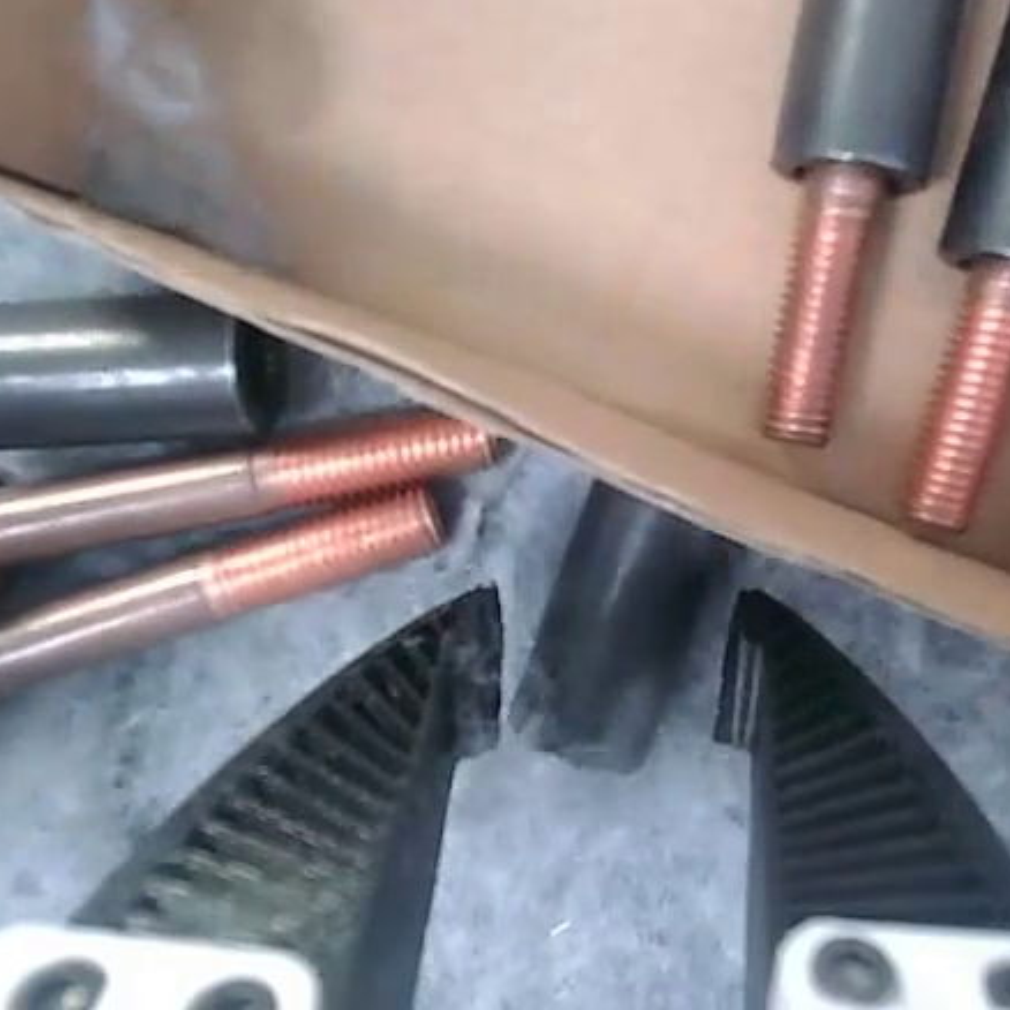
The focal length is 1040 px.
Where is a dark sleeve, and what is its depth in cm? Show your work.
Pixel: (619, 596)
Edges: (548, 606), (684, 663)
Span in the image = sqrt((684 - 548)**2 + (663 - 606)**2) = 147 px
Actual span ~ 2.0 cm
Depth = focal length * actual span / span in the image = 1040 * 2.0 / 147 = 14.1 cm
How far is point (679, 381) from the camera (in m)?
0.14
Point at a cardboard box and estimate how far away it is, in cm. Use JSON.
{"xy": [418, 44], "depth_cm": 13.9}
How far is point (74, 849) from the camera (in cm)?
14.9
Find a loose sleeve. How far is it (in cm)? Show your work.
Pixel: (100, 372)
Edges: (112, 297), (116, 444)
Span in the image = sqrt((116 - 112)**2 + (444 - 297)**2) = 147 px
Actual span ~ 1.9 cm
Depth = focal length * actual span / span in the image = 1040 * 1.9 / 147 = 13.4 cm
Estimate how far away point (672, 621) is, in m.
0.14
